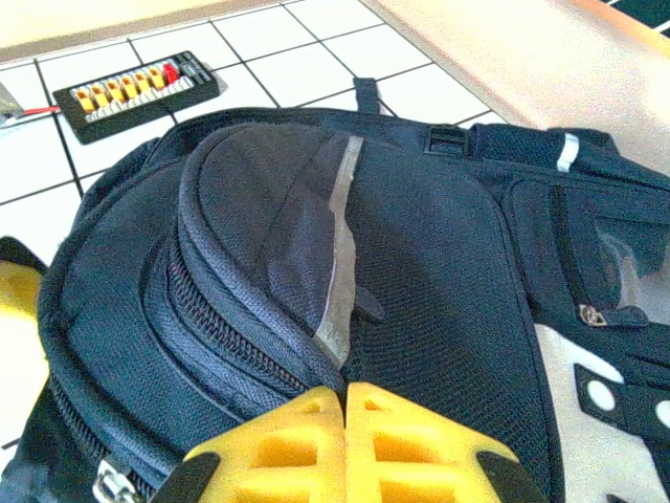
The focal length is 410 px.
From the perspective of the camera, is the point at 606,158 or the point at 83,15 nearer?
the point at 606,158

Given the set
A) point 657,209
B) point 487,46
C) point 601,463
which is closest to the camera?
point 601,463

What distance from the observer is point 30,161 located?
0.367m

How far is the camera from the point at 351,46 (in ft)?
1.629

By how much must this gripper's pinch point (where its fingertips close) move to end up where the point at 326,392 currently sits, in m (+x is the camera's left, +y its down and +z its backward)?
(0.004, -0.006, 0.008)

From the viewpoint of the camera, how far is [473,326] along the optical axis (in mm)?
183

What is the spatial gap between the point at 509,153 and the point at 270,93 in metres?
0.254

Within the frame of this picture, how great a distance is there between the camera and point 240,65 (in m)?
0.465

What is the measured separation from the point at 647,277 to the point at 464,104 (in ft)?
0.830

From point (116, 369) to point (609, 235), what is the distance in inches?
12.11

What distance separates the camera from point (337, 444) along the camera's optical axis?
66 millimetres

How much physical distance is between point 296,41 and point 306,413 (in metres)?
0.512

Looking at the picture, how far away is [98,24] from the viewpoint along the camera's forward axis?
52.8 cm

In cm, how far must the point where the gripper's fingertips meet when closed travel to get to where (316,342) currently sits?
2.3

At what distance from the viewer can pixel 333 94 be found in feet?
1.450

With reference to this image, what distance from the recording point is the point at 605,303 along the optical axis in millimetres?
260

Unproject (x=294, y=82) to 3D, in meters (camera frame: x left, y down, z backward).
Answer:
(0.044, -0.190, -0.452)

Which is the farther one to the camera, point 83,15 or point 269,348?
point 83,15

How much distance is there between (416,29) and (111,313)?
1.762ft

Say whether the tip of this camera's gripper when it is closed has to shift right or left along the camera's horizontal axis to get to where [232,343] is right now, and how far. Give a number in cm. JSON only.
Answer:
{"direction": "left", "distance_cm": 2.9}

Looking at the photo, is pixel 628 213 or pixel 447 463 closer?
pixel 447 463

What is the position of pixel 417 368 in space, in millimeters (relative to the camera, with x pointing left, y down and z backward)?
(-30, 41, -151)

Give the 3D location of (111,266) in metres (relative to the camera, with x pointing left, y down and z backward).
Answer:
(0.077, 0.004, -0.142)

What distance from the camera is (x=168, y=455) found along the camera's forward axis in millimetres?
107

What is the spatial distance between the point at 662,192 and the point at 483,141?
12.5 cm

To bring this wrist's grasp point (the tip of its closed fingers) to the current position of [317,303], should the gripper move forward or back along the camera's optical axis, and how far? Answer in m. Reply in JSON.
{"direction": "forward", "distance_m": 0.029}

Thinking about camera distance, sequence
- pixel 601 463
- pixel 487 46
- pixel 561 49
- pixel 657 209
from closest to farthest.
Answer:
pixel 601 463 < pixel 657 209 < pixel 561 49 < pixel 487 46
